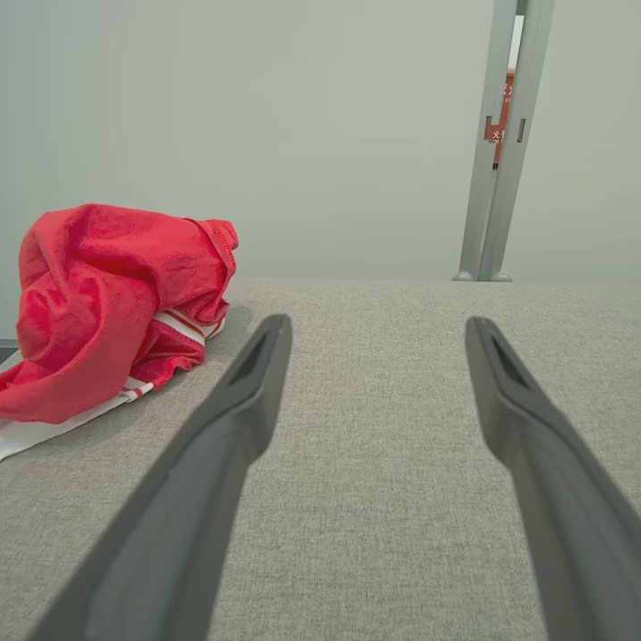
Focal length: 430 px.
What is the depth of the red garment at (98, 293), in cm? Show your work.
Physical size ~ 13.2 cm
Edge pixels: (83, 410), (110, 205)
Apparent size = sqrt((110 - 83)**2 + (410 - 205)**2) = 207 px
Depth = focal length * physical size / apparent size = 430 * 13.2 / 207 = 27.4 cm
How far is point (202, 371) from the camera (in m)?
0.318
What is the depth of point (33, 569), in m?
0.197
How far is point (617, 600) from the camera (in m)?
0.049
